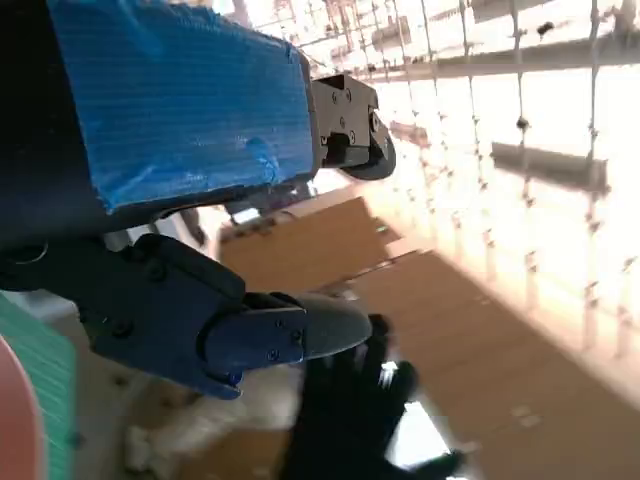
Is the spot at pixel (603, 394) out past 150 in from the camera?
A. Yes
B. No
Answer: B
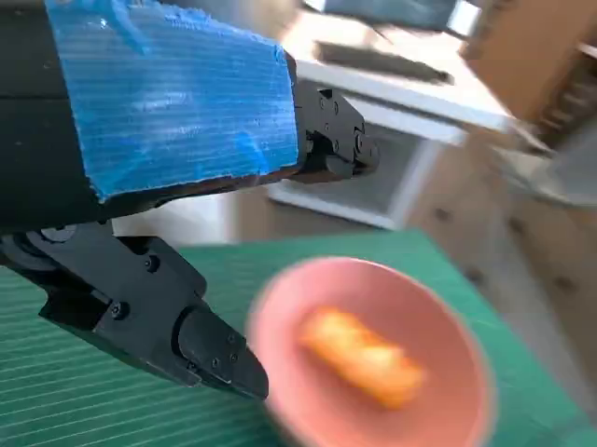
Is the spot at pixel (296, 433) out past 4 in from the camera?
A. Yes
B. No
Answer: A
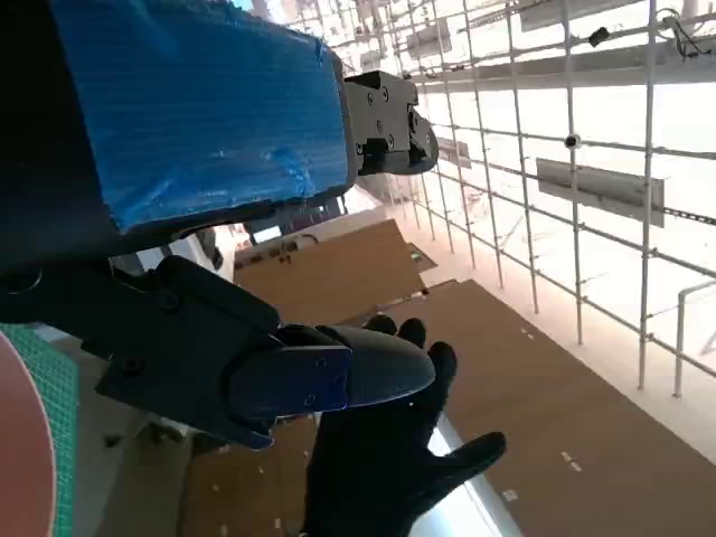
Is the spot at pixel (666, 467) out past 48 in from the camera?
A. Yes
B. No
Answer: A
